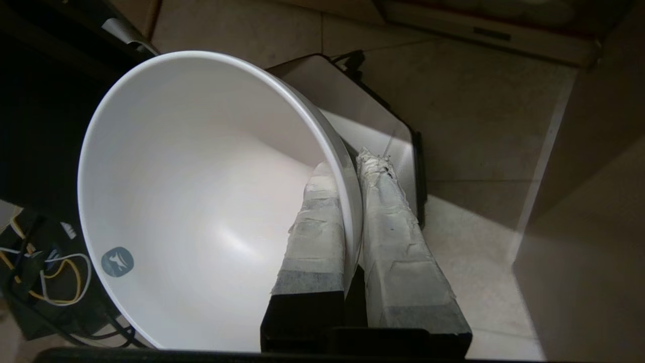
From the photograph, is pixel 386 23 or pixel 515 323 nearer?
pixel 515 323

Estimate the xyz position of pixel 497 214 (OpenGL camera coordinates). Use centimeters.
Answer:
(36.8, -7.0, -69.0)

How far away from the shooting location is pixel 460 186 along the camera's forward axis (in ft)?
2.373

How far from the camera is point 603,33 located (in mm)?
500

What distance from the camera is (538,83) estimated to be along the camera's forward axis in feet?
2.176

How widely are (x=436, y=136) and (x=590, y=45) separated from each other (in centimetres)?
30.6

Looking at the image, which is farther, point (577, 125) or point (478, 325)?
point (478, 325)

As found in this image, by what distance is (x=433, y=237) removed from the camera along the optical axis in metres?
0.743

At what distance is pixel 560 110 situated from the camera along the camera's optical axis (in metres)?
0.643

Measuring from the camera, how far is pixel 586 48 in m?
0.553

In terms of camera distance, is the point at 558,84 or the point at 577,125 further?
the point at 558,84

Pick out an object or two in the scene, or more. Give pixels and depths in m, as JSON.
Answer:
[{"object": "tiled floor", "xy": [478, 126], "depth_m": 0.710}]

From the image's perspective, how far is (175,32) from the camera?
1109mm

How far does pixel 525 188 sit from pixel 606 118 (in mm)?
328

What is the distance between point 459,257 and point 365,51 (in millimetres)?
546

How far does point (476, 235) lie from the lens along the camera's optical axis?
70.4 centimetres

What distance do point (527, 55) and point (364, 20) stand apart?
36.4 centimetres

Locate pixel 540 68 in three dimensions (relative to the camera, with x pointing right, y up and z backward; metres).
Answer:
(0.443, 0.232, -0.662)
